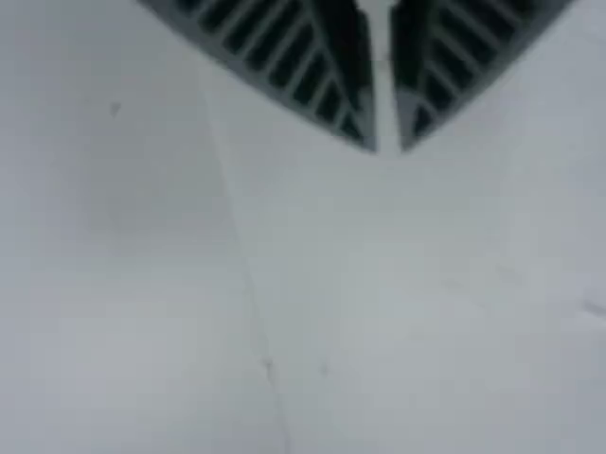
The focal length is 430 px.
Q: Is distance camera to pixel x=26, y=427 smaller than 0.3 metres? (yes/no)
A: yes
Q: How far from the camera would you say pixel x=64, y=422 is in meters? Digits only.
A: 0.154
Q: What's the camera depth reading for pixel x=294, y=396 in meters? Digits only.
A: 0.149
Q: Between pixel x=294, y=396 and pixel x=64, y=422, what's the distance in meters? Digits only.
A: 0.083
